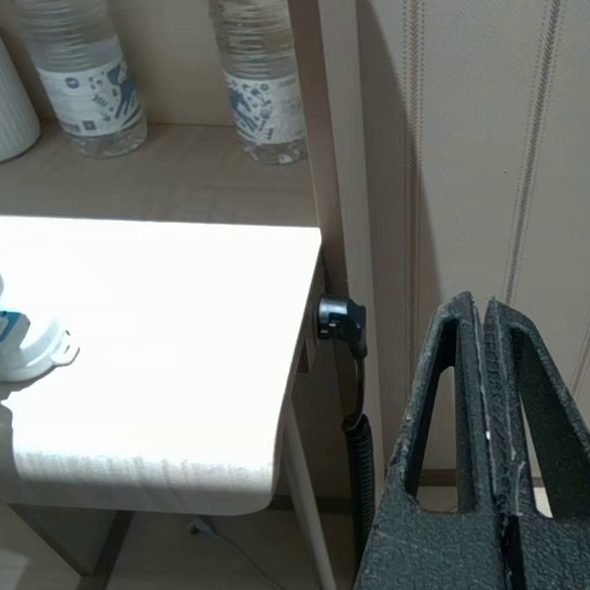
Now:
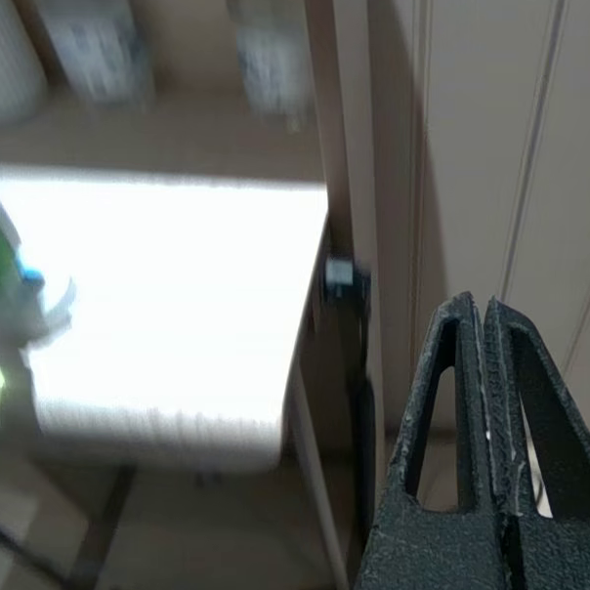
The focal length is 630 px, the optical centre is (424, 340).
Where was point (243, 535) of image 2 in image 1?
[240, 588]
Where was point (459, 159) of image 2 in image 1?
[453, 196]
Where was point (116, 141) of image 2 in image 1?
[107, 183]
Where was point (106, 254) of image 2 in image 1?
[94, 294]
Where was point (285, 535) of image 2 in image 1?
[283, 587]
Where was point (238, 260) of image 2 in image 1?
[229, 297]
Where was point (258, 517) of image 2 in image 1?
[255, 568]
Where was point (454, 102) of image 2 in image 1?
[446, 138]
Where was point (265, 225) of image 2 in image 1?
[256, 261]
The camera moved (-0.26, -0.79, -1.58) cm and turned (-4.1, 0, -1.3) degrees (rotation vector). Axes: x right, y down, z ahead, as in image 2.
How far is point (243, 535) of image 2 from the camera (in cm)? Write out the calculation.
Same point in image 1: (240, 588)
Lens distortion: small
With the camera's turn undone = (240, 588) rotated by (4.1, 0, 1.3) degrees = (240, 533)
Disparity in x = 240 − 243 = -3 px, too small to triangulate
Estimated depth ≈ 118.4 cm
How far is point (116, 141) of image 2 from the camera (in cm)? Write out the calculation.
Same point in image 1: (107, 183)
Lens distortion: small
With the camera's turn undone = (107, 183) rotated by (4.1, 0, 1.3) degrees = (105, 127)
Disparity in y = 127 − 141 = -14 px
Pixels from centre = 127 − 340 = -213 px
Depth = (focal length × move down − pixels from centre × move ahead) / disparity = (630 × (-0.79) − (-213) × (-1.58)) / (-14) = (-497.7 − 336.54) / (-14) = -834.24 / (-14) = 59.6 cm
